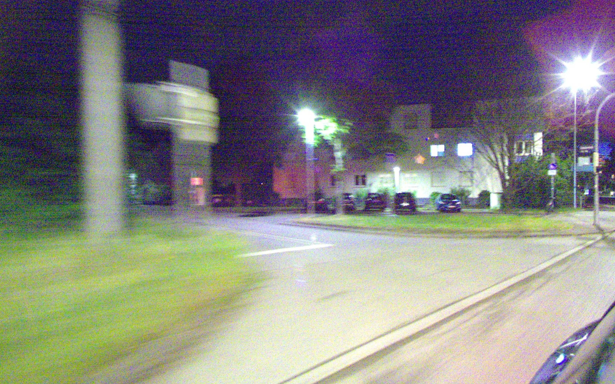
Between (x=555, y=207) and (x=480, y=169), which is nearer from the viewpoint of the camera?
(x=555, y=207)

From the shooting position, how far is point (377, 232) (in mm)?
13673

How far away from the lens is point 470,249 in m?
8.94

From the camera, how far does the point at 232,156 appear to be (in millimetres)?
30878

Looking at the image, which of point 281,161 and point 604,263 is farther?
point 281,161

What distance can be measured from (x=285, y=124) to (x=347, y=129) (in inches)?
576

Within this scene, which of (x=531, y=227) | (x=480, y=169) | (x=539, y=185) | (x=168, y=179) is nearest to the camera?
(x=531, y=227)

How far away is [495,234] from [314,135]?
1192 cm

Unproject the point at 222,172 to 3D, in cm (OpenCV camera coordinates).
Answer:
(-822, -180, 3142)

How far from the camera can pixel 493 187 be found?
3465 centimetres

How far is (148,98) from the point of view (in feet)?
18.0

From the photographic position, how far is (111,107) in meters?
7.04

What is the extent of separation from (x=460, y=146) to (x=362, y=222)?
2497 cm

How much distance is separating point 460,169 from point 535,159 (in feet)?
24.5

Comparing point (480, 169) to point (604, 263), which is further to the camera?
point (480, 169)

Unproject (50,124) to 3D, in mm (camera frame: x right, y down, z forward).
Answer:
(-7660, -1932, 9630)

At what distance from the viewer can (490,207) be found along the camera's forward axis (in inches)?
1186

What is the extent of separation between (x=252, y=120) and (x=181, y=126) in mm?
6931

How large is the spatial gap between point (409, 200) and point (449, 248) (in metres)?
17.8

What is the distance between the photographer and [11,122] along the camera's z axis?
8925 millimetres

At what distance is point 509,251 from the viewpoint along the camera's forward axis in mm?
8312

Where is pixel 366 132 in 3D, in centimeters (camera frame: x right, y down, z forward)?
(335, -322, 1862)

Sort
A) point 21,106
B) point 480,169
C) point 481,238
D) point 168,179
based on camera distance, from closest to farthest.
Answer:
point 21,106, point 481,238, point 480,169, point 168,179
